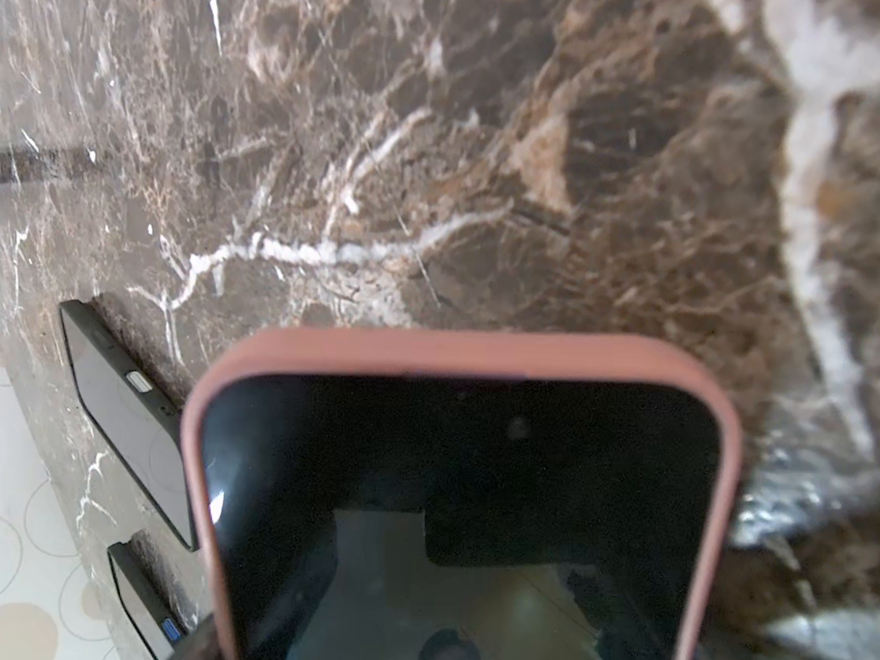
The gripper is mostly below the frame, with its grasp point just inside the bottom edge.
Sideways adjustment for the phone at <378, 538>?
1.1cm to the left
